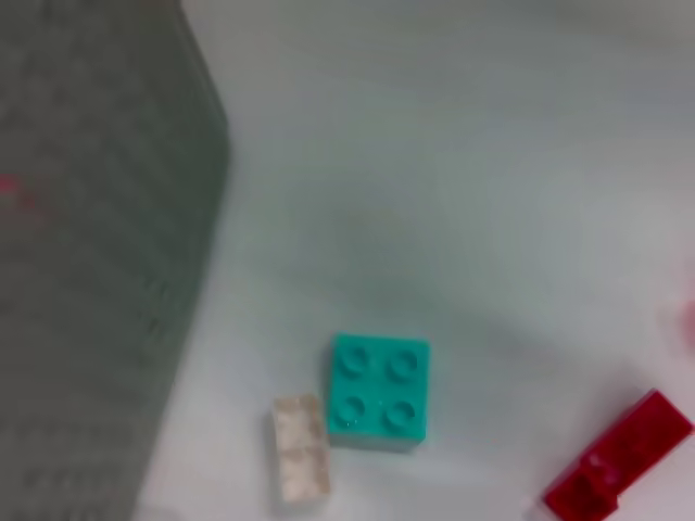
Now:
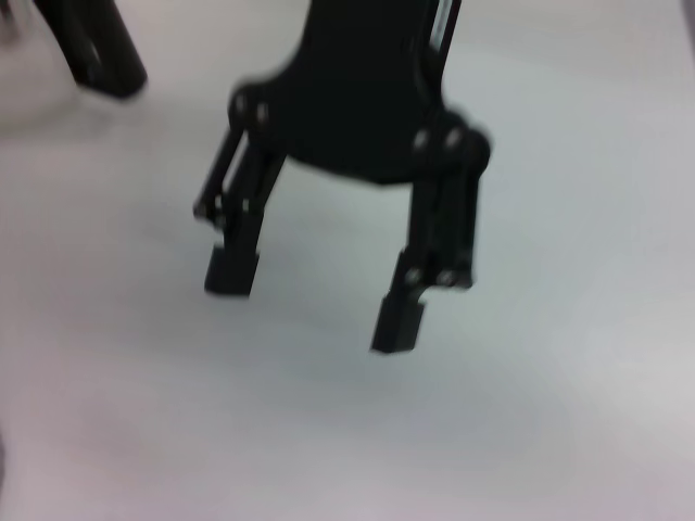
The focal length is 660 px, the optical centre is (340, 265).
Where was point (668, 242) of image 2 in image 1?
out of view
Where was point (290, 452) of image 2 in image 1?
[569, 156]
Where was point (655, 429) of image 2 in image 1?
out of view
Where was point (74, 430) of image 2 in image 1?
[305, 112]
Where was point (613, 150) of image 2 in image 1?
out of view
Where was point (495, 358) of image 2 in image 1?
out of view
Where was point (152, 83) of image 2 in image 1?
out of view
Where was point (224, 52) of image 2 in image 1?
out of view
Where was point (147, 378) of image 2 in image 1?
[387, 58]
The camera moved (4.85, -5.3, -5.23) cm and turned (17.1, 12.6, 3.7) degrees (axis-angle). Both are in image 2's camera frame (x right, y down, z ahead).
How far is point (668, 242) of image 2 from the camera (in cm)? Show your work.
In image 1: out of view, so can't triangulate
Estimated depth ≈ 38.5 cm
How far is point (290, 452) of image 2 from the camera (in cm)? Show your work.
In image 1: (569, 156)
Lens distortion: small
Corrected for the turn = (569, 156) rotated by (-17.1, -12.6, -3.7) degrees = (413, 346)
Parallax in x = 413 - 290 = 123 px
Pixels from centre = 413 - 340 = 73 px
Depth = (focal length * move right - pixels from centre * move ahead) / parallax = (660 * 4.85 - 73 * (-5.23)) / 123 = (3201 - (-381.79)) / 123 = 3582.79 / 123 = 29.1 cm
